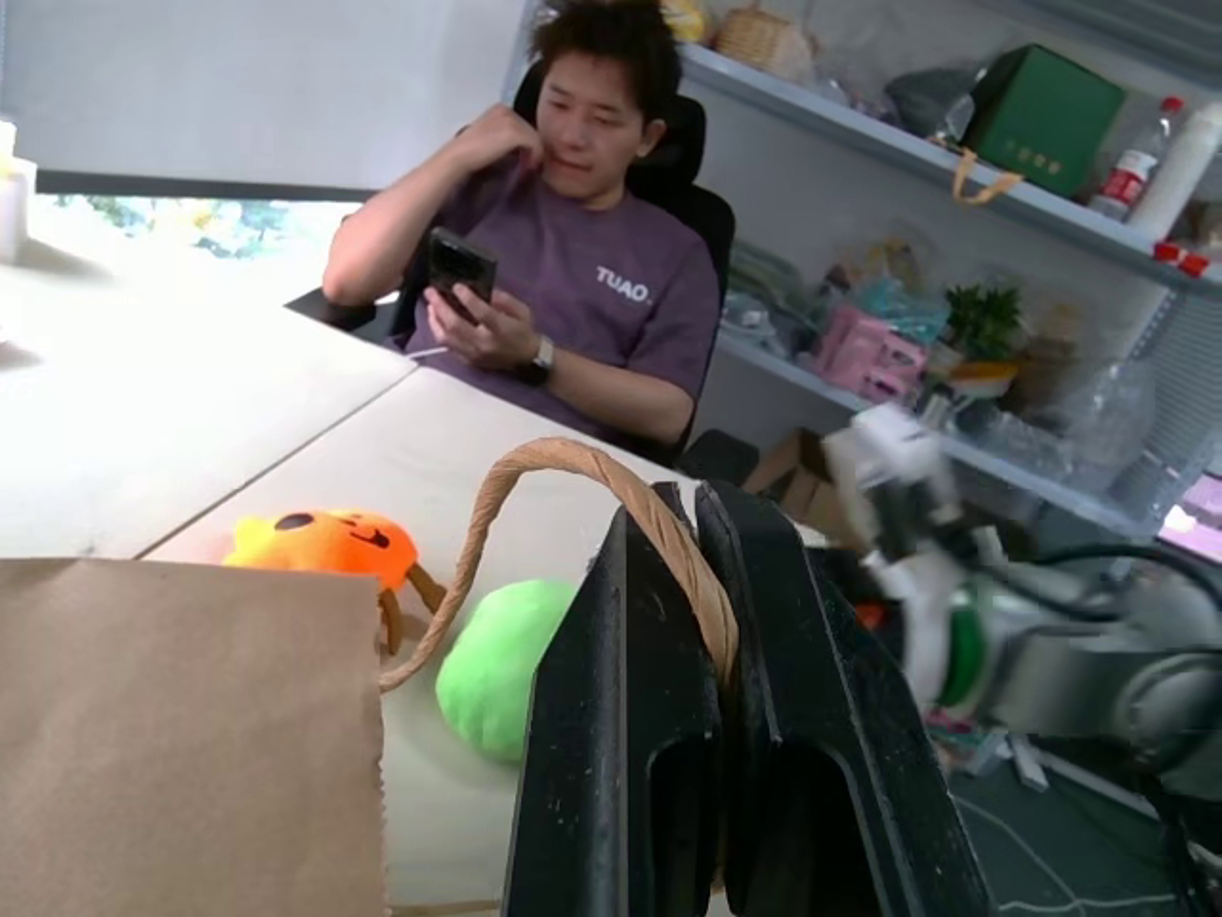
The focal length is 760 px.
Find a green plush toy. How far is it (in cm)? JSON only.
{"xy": [489, 667], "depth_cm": 31.7}
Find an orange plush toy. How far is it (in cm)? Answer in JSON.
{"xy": [363, 543], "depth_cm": 34.6}
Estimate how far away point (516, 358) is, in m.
0.959
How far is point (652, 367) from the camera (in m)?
1.067
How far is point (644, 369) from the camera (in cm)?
106.7
